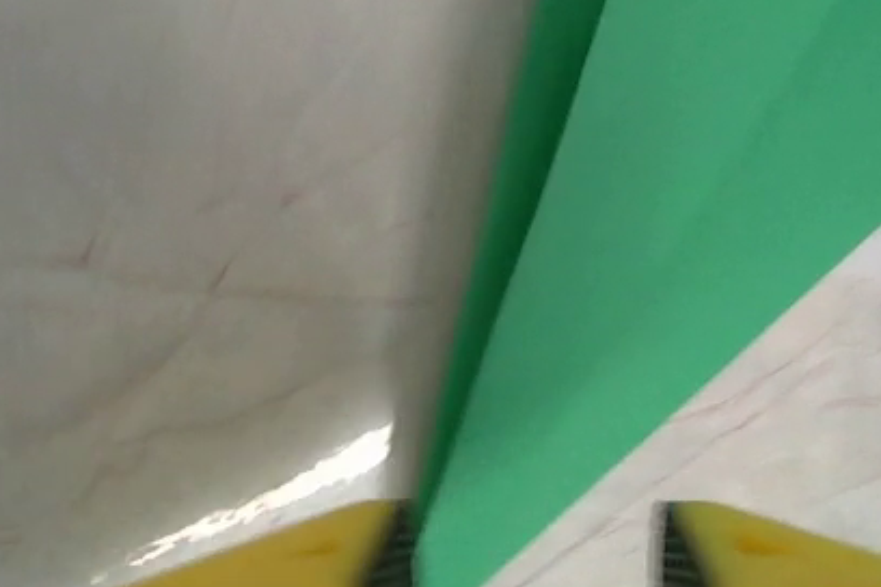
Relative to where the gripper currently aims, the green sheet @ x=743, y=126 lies 4 cm to the right and 3 cm up.
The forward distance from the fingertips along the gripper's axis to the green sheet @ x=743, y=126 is 7 cm.
